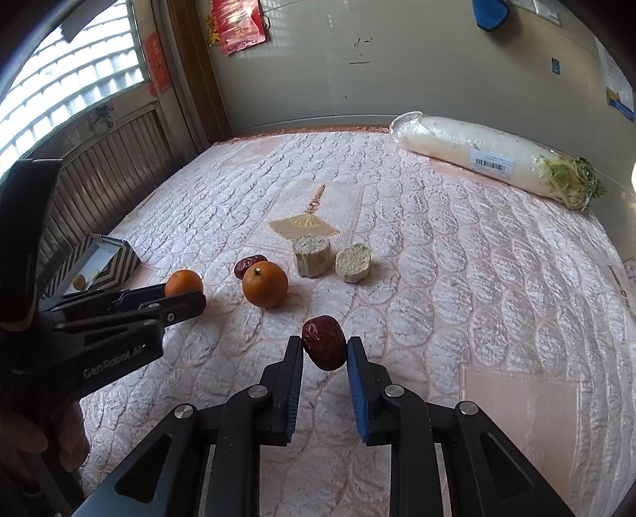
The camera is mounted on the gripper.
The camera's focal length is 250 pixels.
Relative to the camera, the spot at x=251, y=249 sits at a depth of 224 mm.
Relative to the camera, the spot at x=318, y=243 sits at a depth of 187 mm.
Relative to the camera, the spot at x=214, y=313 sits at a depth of 181 mm.
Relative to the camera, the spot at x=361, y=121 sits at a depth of 574 mm.
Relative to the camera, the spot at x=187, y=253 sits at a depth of 238 mm.
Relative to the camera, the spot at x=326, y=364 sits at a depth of 114 mm.
